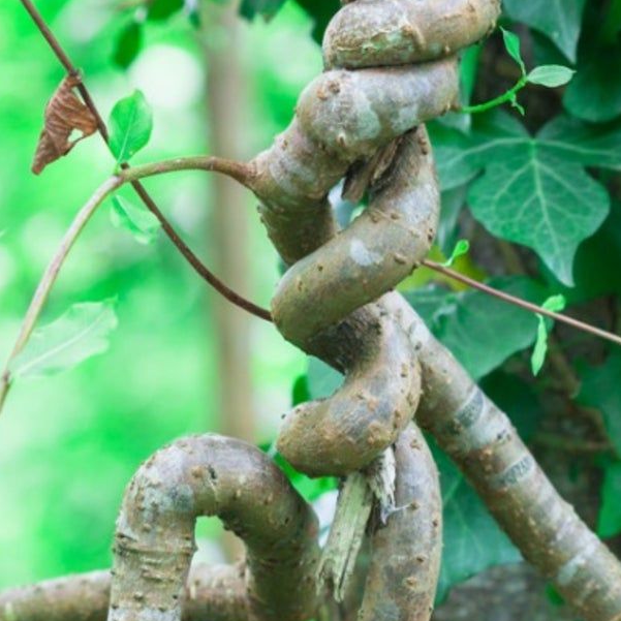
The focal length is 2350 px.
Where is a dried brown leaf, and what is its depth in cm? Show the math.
Pixel: (62, 124)
Edge pixels: (40, 174), (75, 78)
Size in pixels = sqrt((75 - 40)**2 + (174 - 78)**2) = 102 px
Real size ~ 3.1 cm
Depth = focal length * real size / size in pixels = 2350 * 3.1 / 102 = 71.4 cm
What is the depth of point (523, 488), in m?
0.81
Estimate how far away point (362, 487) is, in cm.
74.5
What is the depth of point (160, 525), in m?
0.73
